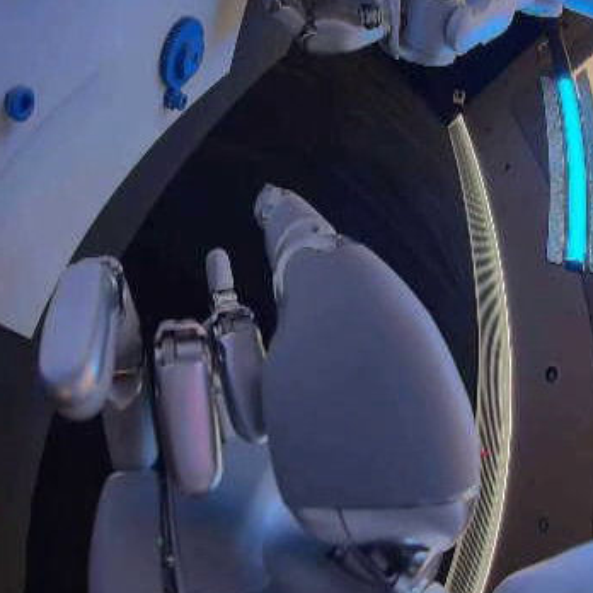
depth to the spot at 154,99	0.169 meters
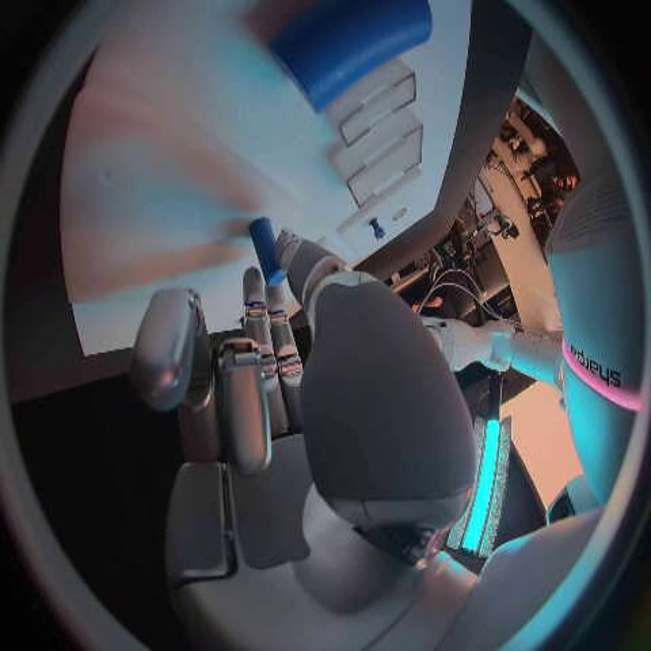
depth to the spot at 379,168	0.120 meters
